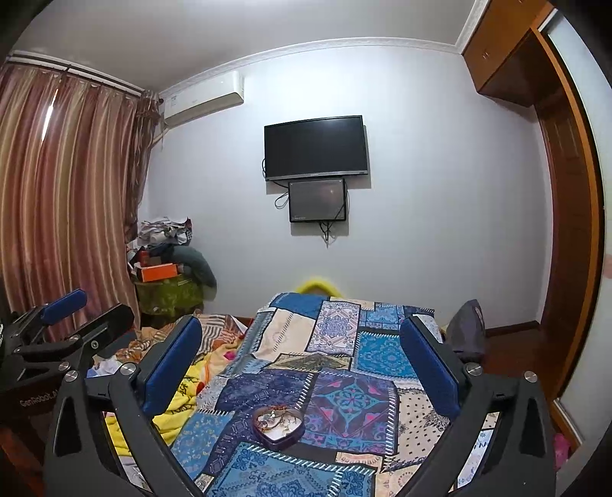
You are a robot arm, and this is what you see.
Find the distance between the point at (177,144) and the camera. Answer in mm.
1886
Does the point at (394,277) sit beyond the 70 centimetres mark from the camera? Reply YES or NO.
YES
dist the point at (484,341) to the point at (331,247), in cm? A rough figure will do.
132
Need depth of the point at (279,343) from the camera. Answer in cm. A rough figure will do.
80
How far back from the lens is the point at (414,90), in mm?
1329
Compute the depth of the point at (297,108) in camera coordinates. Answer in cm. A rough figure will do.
157
